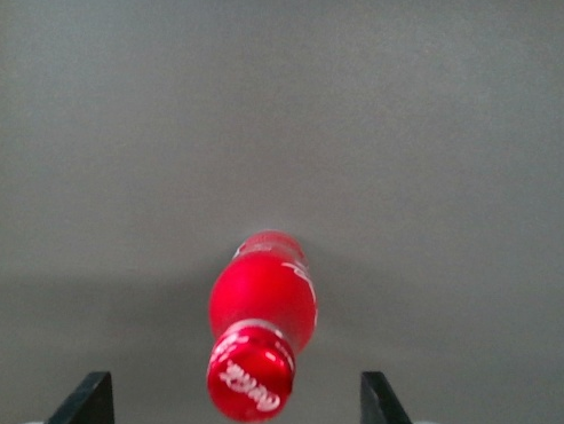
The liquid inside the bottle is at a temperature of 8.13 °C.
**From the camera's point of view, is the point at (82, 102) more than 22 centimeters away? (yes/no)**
Yes

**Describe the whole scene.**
A red bottle with white lettering stands on a plain grey surface, seen from above with its cap towards the camera. Two dark gripper fingers show at the bottom edge, one on each side of the bottle. The rest of the view is empty apart from soft shadows.

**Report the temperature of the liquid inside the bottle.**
8.13 °C

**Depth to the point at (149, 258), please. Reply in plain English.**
Along the camera's viewing axis, the point at (149, 258) is 31.3 centimeters out.

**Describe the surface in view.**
It is a plain, smooth-looking grey surface with soft shadows across it.

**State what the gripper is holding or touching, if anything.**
Nothing; its fingers are open

